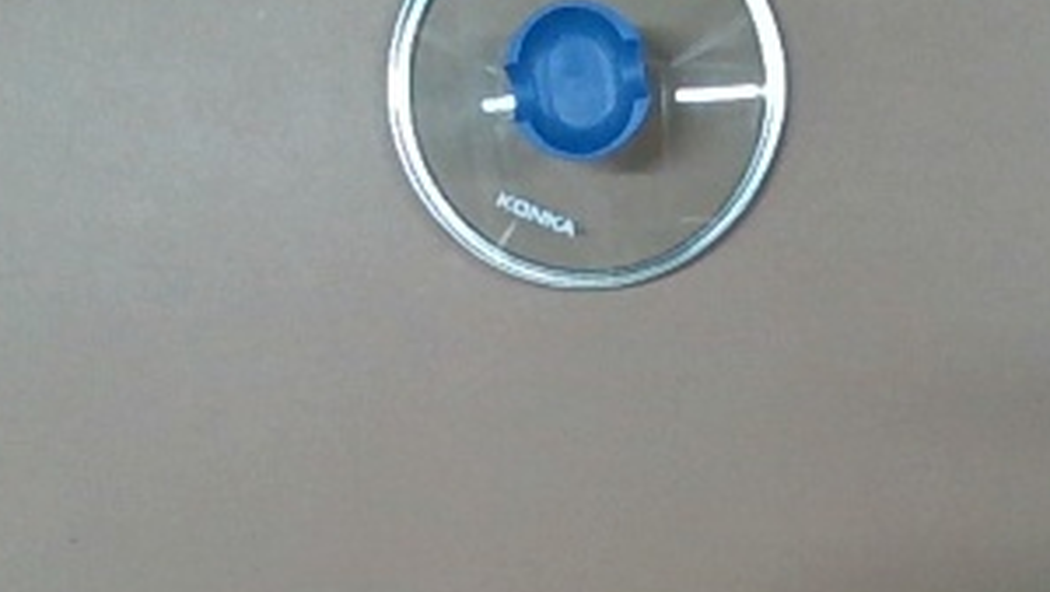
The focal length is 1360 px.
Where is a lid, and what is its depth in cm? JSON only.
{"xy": [586, 68], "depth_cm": 54.1}
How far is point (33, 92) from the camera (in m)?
0.604
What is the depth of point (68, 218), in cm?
61.3
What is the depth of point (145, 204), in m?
0.611
